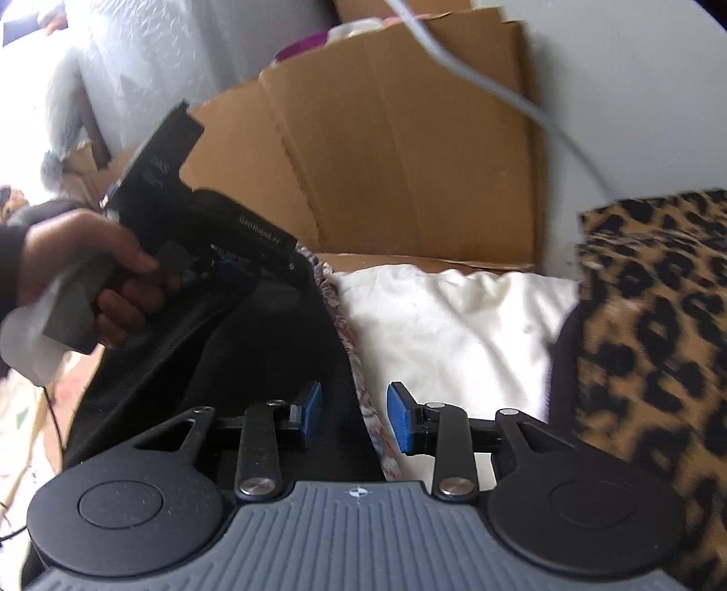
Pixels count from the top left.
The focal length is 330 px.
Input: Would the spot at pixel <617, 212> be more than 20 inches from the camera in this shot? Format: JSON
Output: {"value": false}
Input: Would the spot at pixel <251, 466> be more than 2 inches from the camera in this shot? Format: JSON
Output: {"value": true}
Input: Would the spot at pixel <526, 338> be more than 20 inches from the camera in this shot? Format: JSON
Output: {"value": false}
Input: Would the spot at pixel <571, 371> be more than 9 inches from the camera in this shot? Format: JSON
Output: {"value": false}
